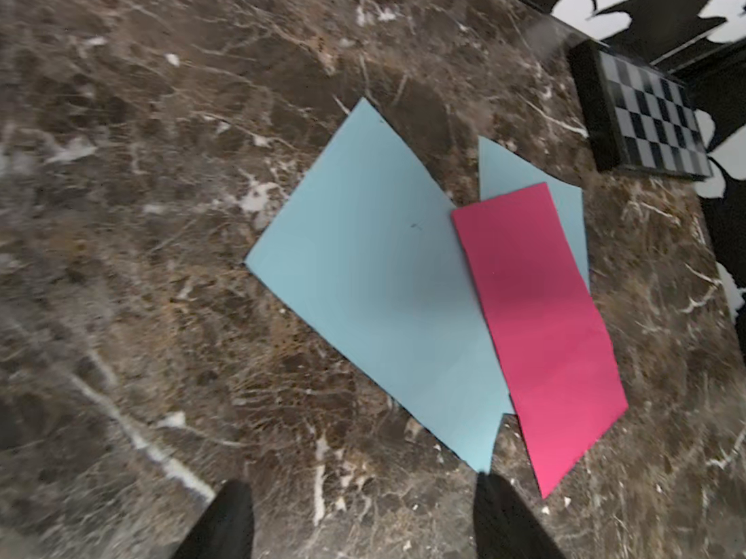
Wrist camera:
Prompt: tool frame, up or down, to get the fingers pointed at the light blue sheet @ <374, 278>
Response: down

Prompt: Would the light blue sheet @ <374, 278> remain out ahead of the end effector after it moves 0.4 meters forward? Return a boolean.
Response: false

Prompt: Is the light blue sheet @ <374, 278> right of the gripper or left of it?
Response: right

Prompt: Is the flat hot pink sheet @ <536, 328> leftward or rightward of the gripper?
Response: right

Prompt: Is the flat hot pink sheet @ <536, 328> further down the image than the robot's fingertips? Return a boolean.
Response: false

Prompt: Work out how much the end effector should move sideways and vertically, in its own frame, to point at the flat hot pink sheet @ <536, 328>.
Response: right: 0.146 meters and down: 0.144 meters

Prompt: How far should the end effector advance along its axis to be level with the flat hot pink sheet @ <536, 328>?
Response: 0.239 meters

